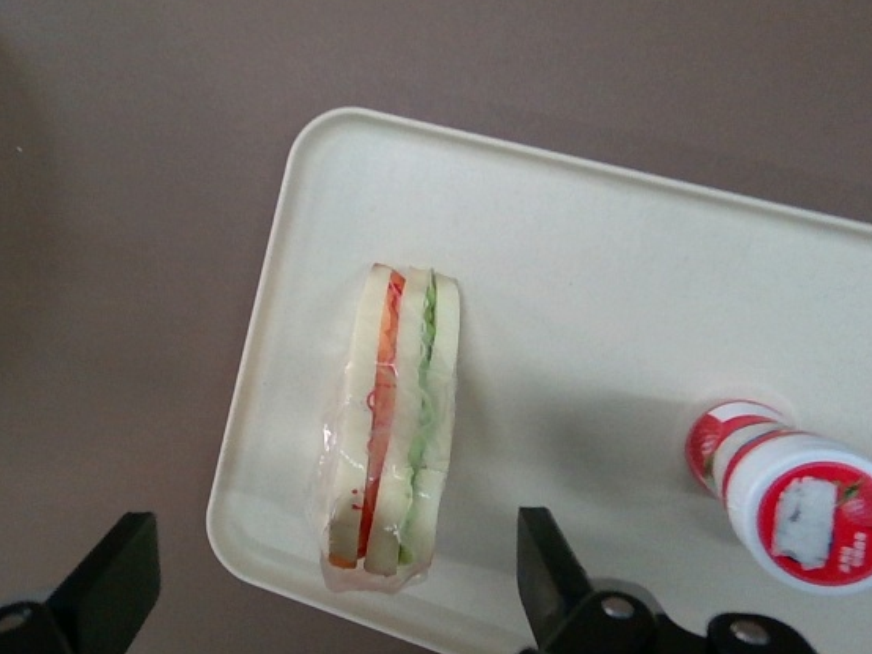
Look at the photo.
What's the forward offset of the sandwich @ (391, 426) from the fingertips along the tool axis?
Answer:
3.2 in along the approach axis.
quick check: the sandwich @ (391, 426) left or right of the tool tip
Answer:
The sandwich @ (391, 426)? right.
